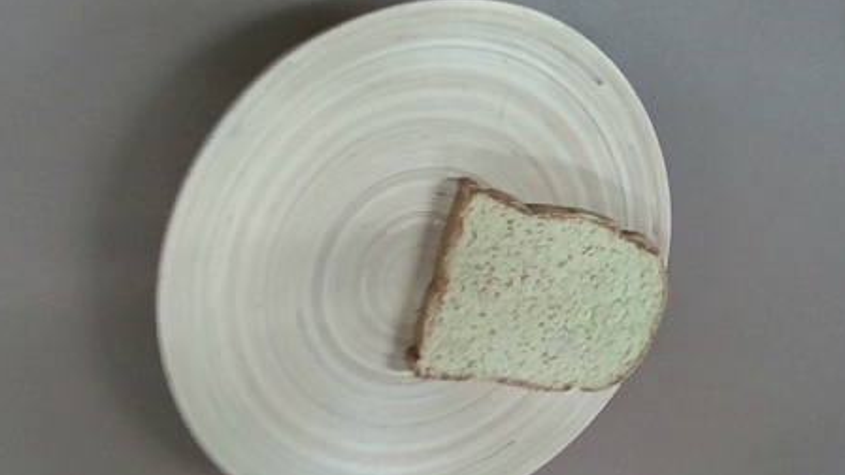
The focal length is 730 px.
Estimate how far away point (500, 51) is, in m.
0.36
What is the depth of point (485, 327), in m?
0.43
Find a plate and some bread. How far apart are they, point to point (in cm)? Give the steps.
Plate: pixel (314, 200), depth: about 37.8 cm
Bread: pixel (544, 298), depth: about 43.0 cm
Gap across the image: about 13.8 cm
Depth gap = 43.0 - 37.8 = 5.2 cm
Total distance = sqrt(gap across the image^2 + depth gap^2) = sqrt(13.8^2 + 5.2^2) = 14.7 cm
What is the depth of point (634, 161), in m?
0.42
